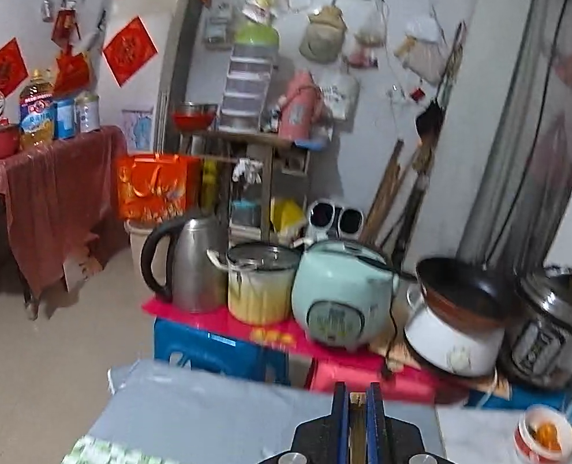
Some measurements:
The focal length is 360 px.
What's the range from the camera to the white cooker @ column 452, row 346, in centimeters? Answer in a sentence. The white cooker @ column 452, row 346 has a depth from the camera of 61.4 cm.
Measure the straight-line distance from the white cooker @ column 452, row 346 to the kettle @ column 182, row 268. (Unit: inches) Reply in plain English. Straight-line distance, the white cooker @ column 452, row 346 to the kettle @ column 182, row 268: 23.6 in.
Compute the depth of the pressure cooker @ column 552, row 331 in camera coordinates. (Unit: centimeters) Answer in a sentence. Relative to the camera, the pressure cooker @ column 552, row 331 sits at a depth of 56.3 cm.
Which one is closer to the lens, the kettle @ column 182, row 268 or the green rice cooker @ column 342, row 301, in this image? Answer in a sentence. Between the kettle @ column 182, row 268 and the green rice cooker @ column 342, row 301, the one closer to the camera is the green rice cooker.
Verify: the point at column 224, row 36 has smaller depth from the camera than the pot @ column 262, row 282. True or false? False
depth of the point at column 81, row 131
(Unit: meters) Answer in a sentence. Looking through the camera, the point at column 81, row 131 is about 1.464 m away.
